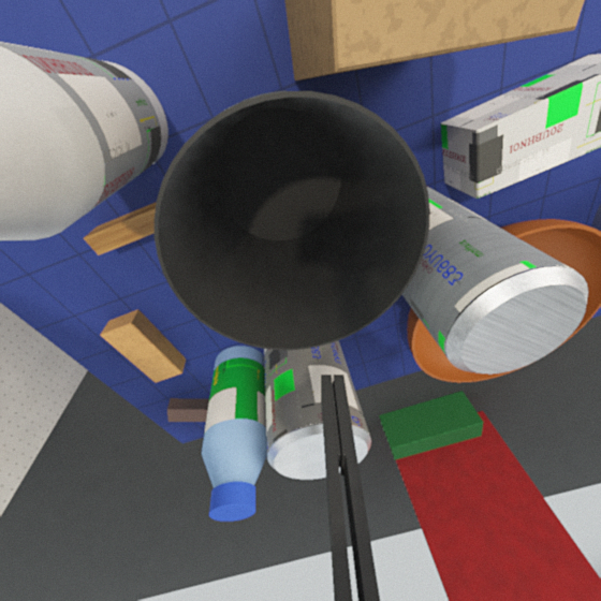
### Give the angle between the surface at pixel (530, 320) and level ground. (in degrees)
0 deg

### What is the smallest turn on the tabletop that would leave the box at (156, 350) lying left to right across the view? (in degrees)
70 deg

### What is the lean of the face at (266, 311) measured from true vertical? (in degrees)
1 deg

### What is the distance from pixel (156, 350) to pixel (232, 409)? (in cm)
8.4 cm

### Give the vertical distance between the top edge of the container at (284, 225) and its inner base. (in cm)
10.4 cm

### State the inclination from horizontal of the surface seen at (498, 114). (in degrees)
89 deg

